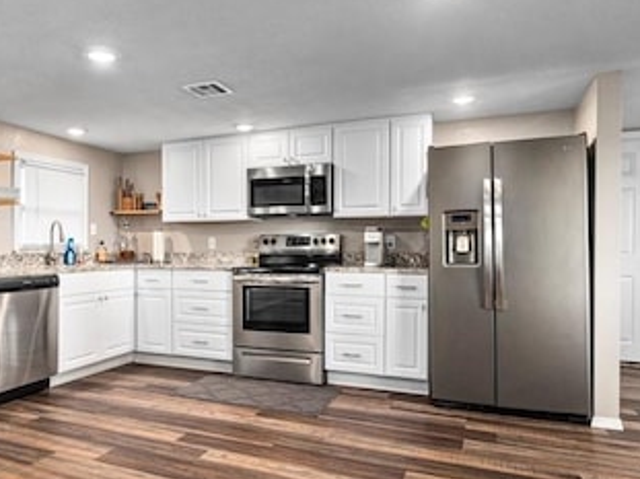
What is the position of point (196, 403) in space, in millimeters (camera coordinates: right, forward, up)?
(-929, 3732, -1210)

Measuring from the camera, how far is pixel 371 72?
3.42m

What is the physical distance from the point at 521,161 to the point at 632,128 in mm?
2232

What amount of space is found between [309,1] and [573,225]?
233 centimetres

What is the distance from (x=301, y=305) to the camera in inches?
176

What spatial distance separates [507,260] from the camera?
376 centimetres

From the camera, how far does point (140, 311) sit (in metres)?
4.99

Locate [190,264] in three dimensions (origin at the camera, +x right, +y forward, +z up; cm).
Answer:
(-144, 554, -27)

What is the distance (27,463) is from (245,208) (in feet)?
9.57

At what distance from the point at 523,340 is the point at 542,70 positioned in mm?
1754

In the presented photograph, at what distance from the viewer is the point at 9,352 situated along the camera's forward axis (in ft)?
11.7

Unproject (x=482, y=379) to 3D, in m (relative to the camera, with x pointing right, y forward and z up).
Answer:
(1.09, 3.80, -0.97)

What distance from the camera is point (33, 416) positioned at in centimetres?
331

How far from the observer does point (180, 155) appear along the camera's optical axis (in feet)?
17.0

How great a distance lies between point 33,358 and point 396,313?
9.33ft

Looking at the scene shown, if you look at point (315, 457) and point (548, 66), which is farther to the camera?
point (548, 66)

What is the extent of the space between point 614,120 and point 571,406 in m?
1.85

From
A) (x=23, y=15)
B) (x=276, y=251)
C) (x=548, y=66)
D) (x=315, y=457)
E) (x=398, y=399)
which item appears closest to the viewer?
(x=23, y=15)

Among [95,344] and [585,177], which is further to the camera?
[95,344]

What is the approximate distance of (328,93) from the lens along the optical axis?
3.85 m

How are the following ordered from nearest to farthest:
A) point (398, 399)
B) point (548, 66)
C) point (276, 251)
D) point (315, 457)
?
point (315, 457), point (548, 66), point (398, 399), point (276, 251)

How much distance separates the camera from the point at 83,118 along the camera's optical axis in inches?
166

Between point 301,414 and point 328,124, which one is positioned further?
point 328,124
